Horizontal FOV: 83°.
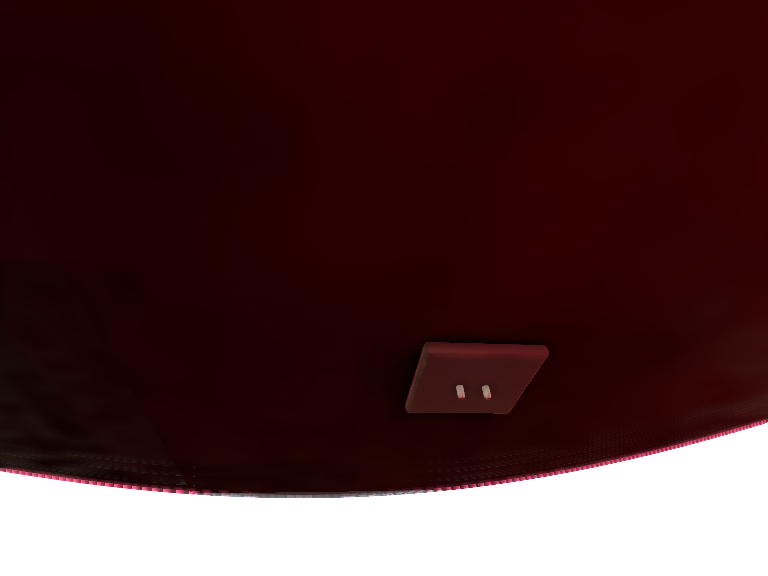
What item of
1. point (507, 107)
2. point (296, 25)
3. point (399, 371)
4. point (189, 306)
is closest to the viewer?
point (296, 25)

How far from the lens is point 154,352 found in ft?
0.910

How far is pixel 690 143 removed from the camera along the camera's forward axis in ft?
0.615

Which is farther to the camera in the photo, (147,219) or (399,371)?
(399,371)

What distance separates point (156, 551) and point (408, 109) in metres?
0.171

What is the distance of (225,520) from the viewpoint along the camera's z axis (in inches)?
0.76

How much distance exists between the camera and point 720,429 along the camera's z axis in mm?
412

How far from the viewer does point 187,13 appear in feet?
0.468

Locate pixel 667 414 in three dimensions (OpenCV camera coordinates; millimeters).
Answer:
(248, 111, 382)

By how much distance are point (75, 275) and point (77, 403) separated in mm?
144

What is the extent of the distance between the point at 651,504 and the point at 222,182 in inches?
7.72

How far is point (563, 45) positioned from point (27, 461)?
0.503 metres

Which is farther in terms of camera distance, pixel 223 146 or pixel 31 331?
pixel 31 331

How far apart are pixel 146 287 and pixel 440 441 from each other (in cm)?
28.1

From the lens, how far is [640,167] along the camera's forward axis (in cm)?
19.5

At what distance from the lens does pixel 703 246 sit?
0.765 feet

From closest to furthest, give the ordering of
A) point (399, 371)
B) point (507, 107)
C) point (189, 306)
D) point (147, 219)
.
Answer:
point (507, 107), point (147, 219), point (189, 306), point (399, 371)

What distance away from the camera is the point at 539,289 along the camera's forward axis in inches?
9.92

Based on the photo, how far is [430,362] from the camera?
0.286m

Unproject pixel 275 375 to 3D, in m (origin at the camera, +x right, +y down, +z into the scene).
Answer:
(-0.076, 0.061, 0.304)

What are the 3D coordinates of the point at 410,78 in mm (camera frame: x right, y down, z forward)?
(10, -77, 162)

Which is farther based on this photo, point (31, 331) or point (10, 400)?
point (10, 400)

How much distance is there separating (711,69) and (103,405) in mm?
403
